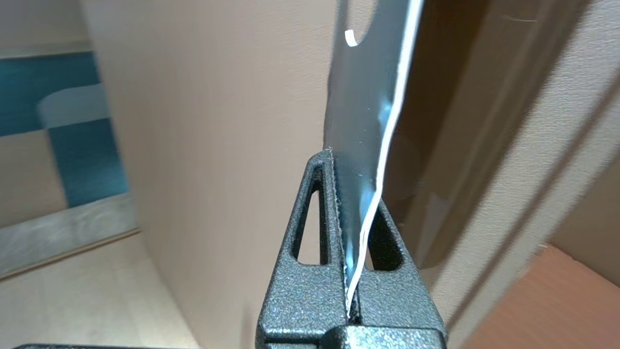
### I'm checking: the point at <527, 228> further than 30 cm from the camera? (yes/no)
No

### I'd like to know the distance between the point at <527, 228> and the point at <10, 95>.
Roughly 270.5 cm

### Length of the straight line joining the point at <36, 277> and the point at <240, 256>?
Roughly 105.2 cm

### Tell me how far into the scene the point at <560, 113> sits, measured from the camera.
Roughly 13.6 cm

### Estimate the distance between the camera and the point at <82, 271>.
Roughly 113.0 cm

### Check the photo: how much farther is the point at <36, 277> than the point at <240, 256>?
Roughly 63.6 cm

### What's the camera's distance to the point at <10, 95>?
Roughly 201.7 cm

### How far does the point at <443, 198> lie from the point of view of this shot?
Roughly 17.0 cm

